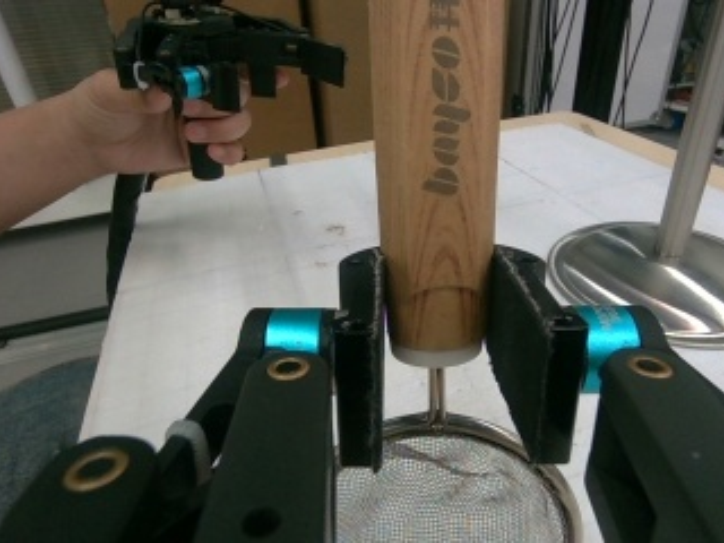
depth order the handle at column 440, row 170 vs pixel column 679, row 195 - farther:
Pixel column 679, row 195.
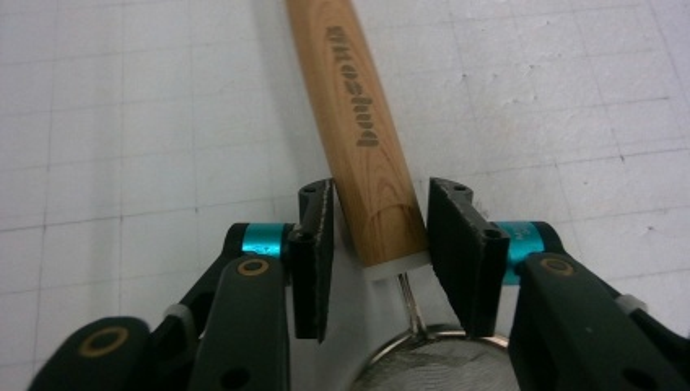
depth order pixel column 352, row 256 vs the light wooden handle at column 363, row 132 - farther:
Pixel column 352, row 256.
